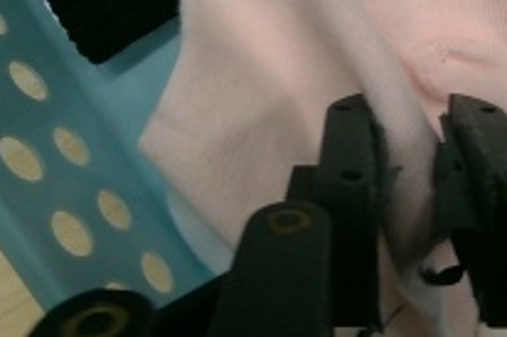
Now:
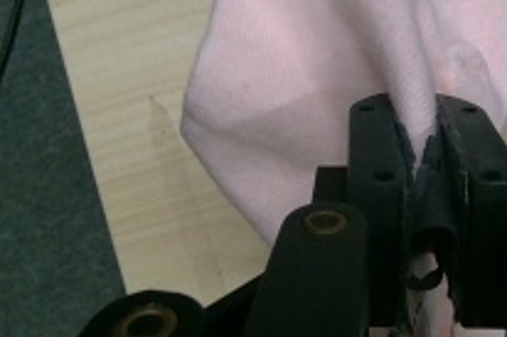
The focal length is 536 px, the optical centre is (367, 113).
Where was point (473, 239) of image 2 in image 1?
on the gripper
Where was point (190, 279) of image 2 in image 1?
out of view
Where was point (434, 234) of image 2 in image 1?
on the gripper
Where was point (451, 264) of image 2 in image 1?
on the gripper
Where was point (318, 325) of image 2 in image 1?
on the gripper
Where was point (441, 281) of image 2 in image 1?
on the gripper
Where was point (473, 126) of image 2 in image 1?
on the gripper
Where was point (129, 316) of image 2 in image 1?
on the gripper
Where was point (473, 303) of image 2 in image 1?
on the gripper
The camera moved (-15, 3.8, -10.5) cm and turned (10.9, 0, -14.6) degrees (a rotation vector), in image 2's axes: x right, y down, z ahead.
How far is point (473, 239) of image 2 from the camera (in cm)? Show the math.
In image 1: it moves with the camera, so can't triangulate
Depth by eye ~ 7.9 cm
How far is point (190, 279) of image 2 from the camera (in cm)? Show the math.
In image 1: out of view, so can't triangulate
Depth by eye ~ 21.1 cm
